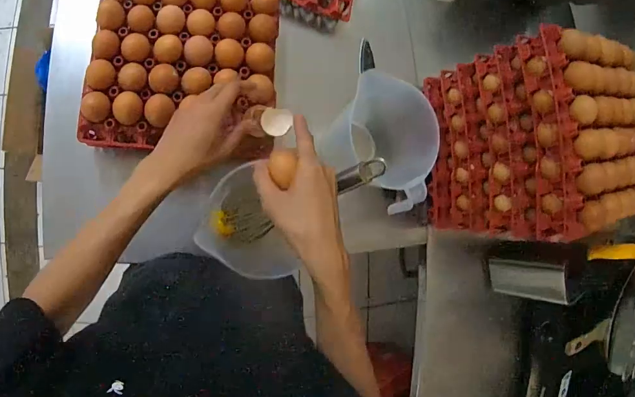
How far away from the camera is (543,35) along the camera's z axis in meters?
0.441

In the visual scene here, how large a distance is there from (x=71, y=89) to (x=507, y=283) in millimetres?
875

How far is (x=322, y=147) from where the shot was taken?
0.684m

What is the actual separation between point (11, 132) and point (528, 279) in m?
1.615

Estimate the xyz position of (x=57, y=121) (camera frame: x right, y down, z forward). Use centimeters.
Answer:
(-40.8, -11.0, 52.4)

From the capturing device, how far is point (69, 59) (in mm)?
529

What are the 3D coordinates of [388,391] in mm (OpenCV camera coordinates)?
(232, 581, 1089)

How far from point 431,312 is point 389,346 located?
2.712ft

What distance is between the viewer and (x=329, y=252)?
393 mm

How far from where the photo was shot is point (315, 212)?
394mm

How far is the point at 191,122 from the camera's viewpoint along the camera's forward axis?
41.8cm

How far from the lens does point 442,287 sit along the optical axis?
0.779 metres

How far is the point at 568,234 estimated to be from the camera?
0.459 m

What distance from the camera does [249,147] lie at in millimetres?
547

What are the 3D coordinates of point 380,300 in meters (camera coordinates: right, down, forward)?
(0.266, 0.420, 1.595)
